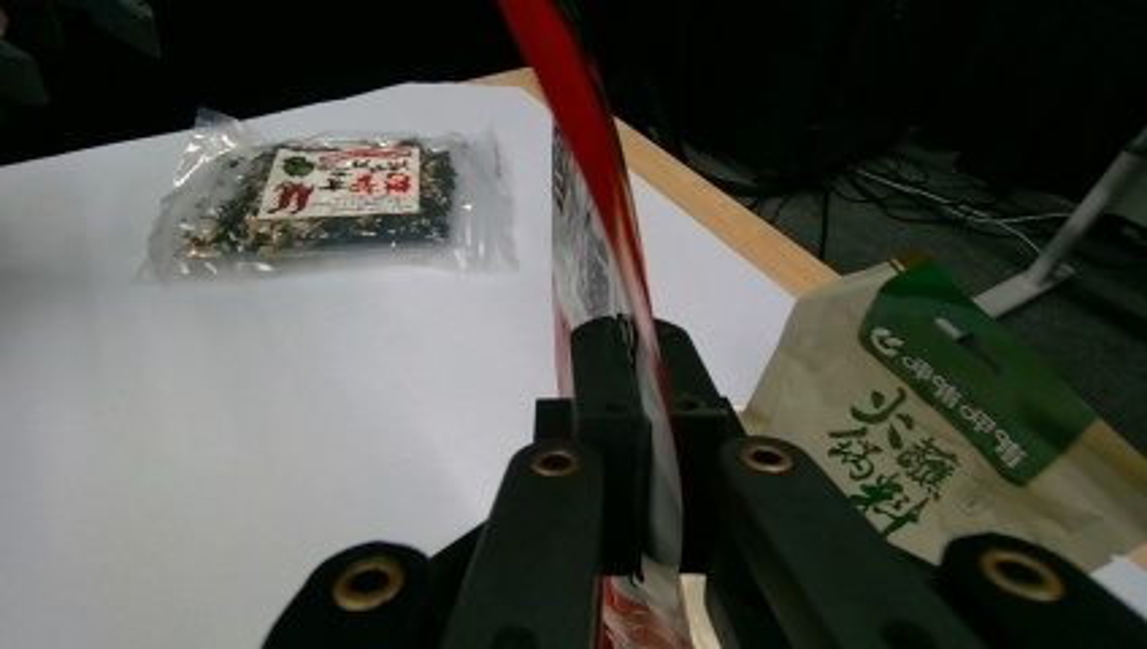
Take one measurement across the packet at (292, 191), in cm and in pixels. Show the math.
True span: about 27.3 cm
Edge pixels: (169, 195), (505, 186)
Span in the image = sqrt((505 - 169)^2 + (195 - 186)^2) = 336 px
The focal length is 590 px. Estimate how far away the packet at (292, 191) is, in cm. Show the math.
Distance = focal length * true span / span in the image = 590 * 27.3 / 336 = 47.9 cm
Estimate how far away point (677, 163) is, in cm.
59.2
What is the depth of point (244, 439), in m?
0.335
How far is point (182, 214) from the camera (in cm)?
45.7
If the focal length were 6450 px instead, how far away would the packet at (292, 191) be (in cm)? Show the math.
Distance = focal length * true span / span in the image = 6450 * 27.3 / 336 = 524.1 cm
